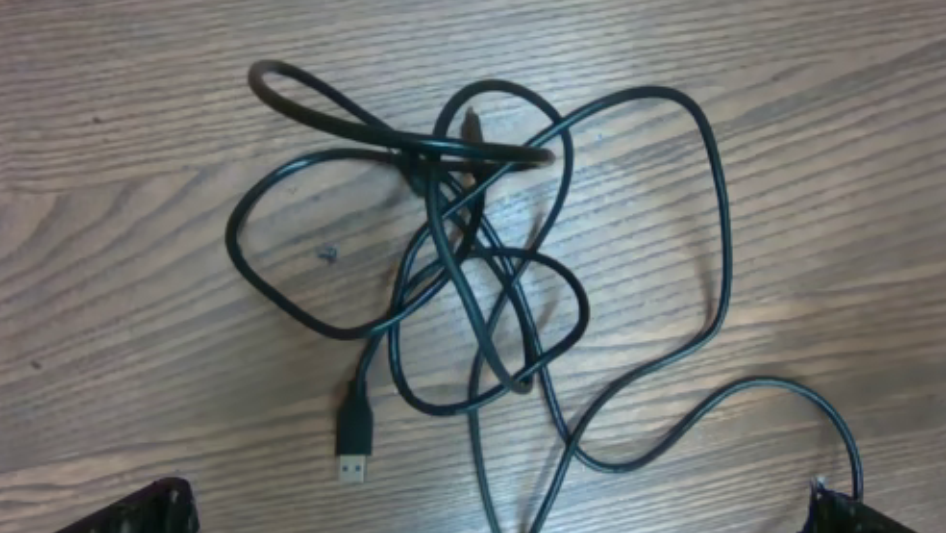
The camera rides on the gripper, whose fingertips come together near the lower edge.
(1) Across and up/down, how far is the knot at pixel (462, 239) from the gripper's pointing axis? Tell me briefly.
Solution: Shift 2.4 cm left and 3.9 cm down.
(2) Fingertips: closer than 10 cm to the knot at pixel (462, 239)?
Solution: No
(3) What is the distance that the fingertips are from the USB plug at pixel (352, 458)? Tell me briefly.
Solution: Estimated at 23.3 cm.
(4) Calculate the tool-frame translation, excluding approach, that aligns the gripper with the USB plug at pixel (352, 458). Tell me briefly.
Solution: It's 7.8 cm left and 13.6 cm down.
